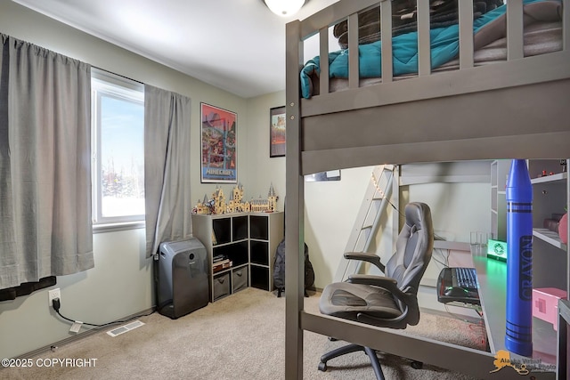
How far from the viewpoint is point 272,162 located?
3508mm

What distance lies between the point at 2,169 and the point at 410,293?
8.28ft

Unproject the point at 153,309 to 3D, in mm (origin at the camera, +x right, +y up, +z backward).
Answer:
(-1245, -1131, -2609)

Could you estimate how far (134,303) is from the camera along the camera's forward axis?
97.3 inches

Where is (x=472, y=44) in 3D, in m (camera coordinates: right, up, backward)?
(0.46, 0.36, -0.68)

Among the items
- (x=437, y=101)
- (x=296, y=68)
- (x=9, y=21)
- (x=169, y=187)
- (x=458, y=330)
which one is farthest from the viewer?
(x=169, y=187)

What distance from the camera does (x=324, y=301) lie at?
5.28 ft

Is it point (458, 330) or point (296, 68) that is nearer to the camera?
point (296, 68)

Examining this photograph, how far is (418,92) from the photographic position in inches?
28.9

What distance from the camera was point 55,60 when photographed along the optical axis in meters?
1.93

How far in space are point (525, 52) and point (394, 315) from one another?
129 centimetres

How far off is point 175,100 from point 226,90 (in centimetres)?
83

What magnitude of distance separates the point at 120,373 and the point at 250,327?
3.06ft

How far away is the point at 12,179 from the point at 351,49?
2138 mm

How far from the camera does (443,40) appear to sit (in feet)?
2.45

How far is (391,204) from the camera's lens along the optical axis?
2.69 meters

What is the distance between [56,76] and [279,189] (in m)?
2.31

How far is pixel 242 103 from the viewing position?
3.67m

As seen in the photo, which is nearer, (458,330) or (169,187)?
(458,330)

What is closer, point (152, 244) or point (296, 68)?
point (296, 68)

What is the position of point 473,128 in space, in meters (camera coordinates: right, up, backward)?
(0.47, 0.15, -0.69)

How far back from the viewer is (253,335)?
7.04ft

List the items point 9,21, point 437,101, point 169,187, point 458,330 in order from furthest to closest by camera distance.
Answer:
point 169,187, point 458,330, point 9,21, point 437,101
